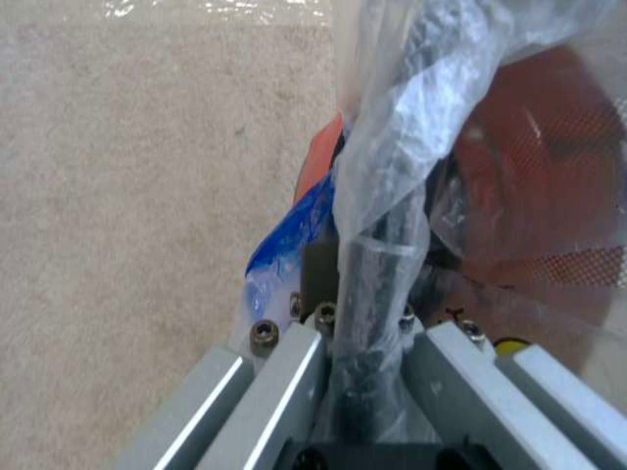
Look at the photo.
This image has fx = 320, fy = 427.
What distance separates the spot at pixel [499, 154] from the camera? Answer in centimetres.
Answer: 18.7 centimetres
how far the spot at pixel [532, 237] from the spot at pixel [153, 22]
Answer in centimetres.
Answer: 43.1 centimetres
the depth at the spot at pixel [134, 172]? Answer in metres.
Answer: 0.380 metres
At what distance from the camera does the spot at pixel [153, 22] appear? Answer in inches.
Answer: 15.3 inches
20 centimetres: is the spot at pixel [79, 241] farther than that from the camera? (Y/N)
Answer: Y
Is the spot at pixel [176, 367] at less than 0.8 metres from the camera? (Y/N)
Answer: Y
